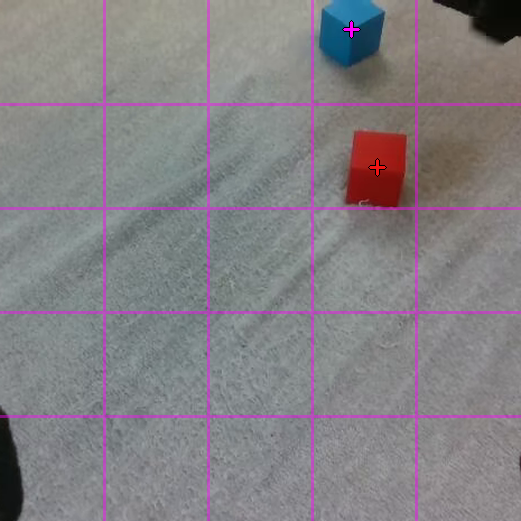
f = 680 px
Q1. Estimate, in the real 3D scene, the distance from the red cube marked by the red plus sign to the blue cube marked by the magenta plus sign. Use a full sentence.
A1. The distance from the red cube marked by the red plus sign to the blue cube marked by the magenta plus sign is 164 mm.

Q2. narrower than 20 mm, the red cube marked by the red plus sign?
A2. no

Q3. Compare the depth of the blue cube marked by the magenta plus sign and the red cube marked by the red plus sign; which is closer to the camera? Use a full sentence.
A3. Looking at the blue cube marked by the magenta plus sign and the red cube marked by the red plus sign, the camera sits closer to the red cube.

